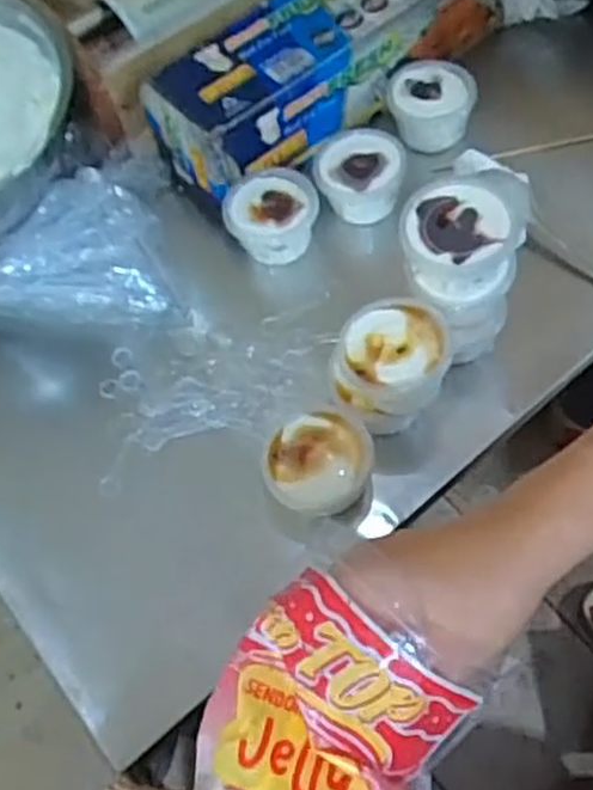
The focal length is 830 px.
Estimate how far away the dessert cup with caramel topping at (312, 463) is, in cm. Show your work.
Endpoints: (264, 462), (374, 462)
Actual size ≈ 7.7 cm
Size in pixels = 374 - 264 = 110 px
Distance from the camera = focal length · actual size / size in pixels = 830 · 7.7 / 110 = 58.1 cm
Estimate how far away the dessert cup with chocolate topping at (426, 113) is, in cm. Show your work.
Endpoints: (431, 60), (431, 155)
Actual size ≈ 8.4 cm
Size in pixels = 155 - 60 = 95 px
Distance from the camera = focal length · actual size / size in pixels = 830 · 8.4 / 95 = 73.4 cm
